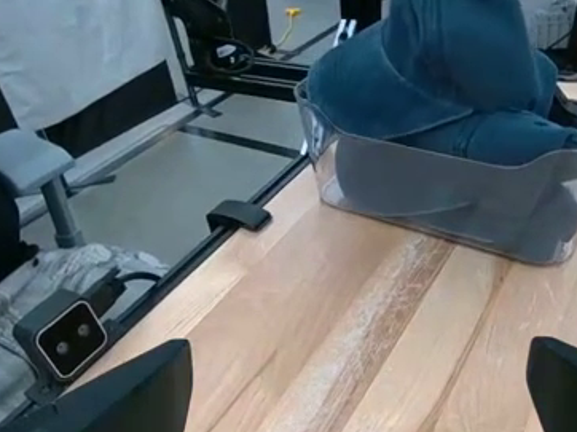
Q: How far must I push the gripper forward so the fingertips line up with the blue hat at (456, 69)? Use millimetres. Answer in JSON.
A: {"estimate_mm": 266}
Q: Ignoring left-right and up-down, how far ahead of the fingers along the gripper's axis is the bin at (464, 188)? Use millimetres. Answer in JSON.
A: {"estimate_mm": 283}
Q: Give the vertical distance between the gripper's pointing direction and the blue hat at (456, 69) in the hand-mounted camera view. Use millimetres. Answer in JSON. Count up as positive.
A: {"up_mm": 63}
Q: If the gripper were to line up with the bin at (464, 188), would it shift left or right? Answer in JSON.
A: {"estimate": "right"}
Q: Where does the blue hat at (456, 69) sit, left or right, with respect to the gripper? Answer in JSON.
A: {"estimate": "right"}
